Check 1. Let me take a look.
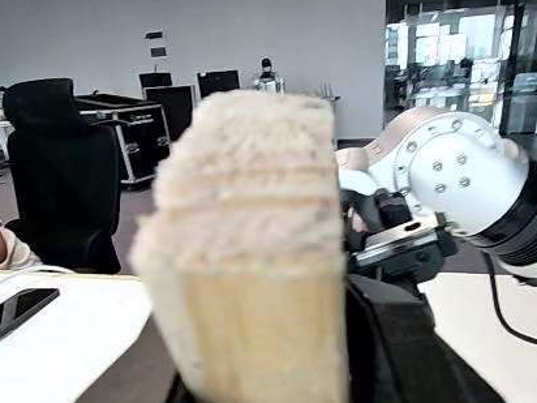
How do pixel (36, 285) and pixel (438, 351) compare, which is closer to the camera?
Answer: pixel (438, 351)
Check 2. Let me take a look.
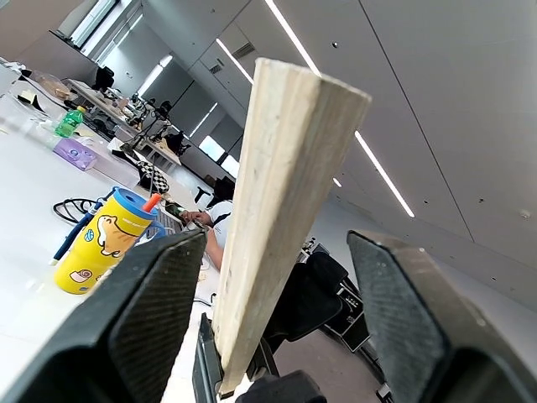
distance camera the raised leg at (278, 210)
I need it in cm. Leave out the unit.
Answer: 8.6
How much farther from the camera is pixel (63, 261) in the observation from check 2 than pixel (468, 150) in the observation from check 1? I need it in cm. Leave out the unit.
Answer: 25.0
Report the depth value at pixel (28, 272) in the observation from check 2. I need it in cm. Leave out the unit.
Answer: 45.6
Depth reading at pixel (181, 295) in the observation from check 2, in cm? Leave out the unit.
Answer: 7.9
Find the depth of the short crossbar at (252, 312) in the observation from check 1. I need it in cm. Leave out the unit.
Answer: 5.3
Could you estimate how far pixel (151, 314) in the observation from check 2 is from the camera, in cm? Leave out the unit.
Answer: 6.3
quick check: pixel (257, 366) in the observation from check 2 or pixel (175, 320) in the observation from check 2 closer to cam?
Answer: pixel (175, 320) in the observation from check 2
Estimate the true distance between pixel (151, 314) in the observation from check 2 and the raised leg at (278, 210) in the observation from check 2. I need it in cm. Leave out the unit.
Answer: 4.7
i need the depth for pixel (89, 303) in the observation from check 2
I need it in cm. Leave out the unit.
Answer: 5.5
